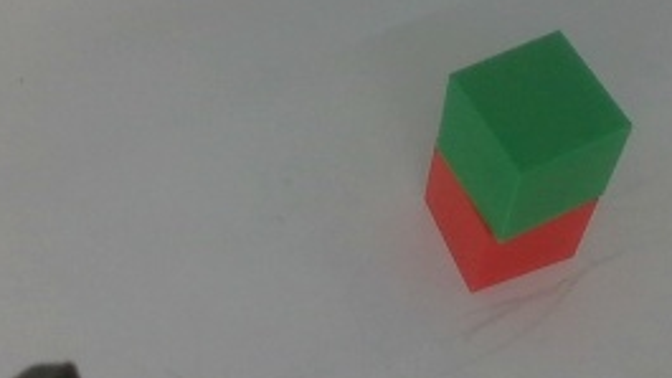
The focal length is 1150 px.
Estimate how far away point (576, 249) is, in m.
0.49
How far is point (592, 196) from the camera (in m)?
0.45
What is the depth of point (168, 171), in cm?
51.8
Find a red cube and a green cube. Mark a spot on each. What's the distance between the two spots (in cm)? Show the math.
Red cube: pixel (513, 257), depth ≈ 47.5 cm
Green cube: pixel (536, 123), depth ≈ 40.7 cm
Gap across the image ≈ 5.4 cm
Depth gap = 47.5 - 40.7 = 6.8 cm
Total distance = √(gap across the image² + depth gap²) = √(5.4² + 6.8²) = 8.7 cm
